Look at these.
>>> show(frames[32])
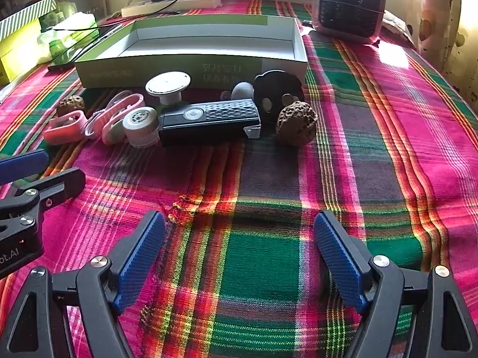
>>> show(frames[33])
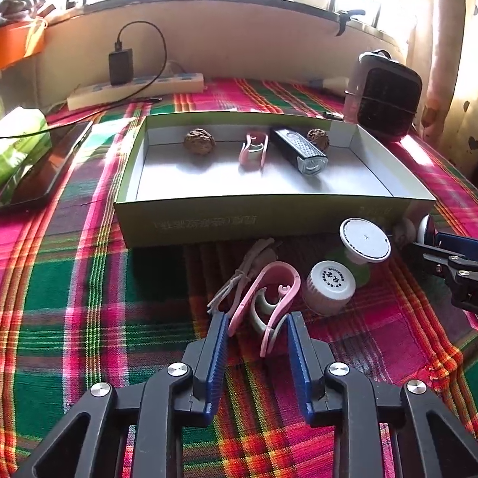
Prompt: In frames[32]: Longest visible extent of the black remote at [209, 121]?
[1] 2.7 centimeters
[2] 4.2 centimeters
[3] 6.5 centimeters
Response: [3] 6.5 centimeters

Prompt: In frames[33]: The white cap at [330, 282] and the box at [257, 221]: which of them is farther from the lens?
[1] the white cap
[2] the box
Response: [2] the box

